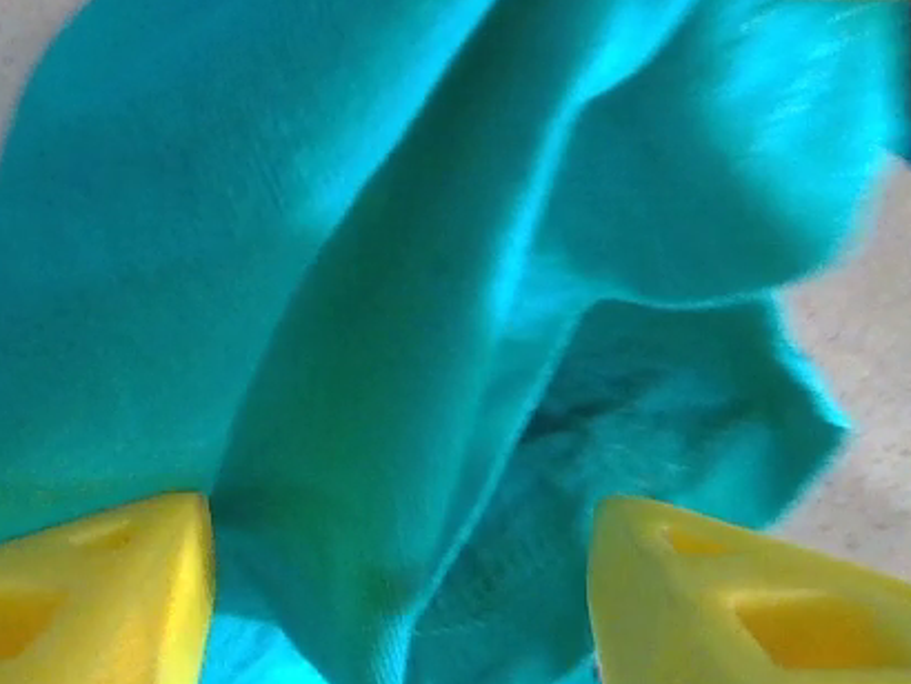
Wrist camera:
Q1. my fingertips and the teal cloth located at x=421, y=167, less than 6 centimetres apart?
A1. Yes

